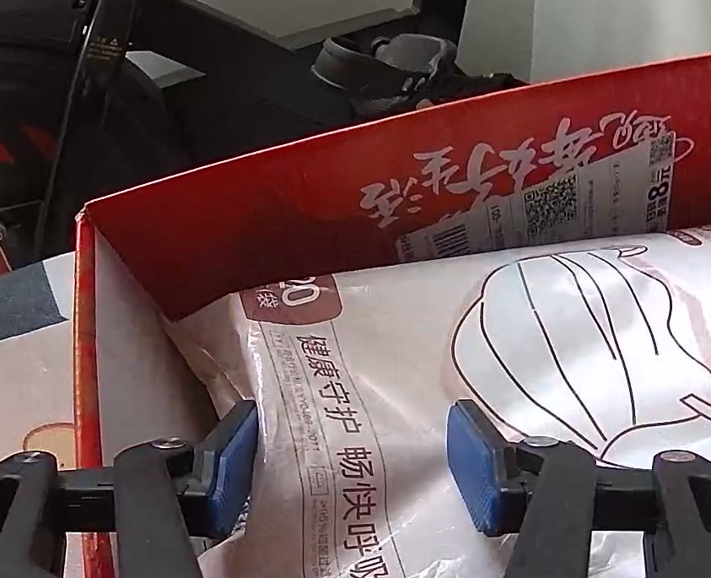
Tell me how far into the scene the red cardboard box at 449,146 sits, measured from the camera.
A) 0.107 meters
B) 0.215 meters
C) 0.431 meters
B
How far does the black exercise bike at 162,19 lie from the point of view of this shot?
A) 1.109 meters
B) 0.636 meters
B
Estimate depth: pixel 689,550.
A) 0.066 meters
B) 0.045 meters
A
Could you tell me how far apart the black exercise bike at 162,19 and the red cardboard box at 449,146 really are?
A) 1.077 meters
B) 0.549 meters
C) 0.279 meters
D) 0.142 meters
B
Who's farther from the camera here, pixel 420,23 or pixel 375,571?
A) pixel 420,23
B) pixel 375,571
A
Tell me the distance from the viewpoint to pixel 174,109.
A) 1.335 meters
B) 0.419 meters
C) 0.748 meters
C
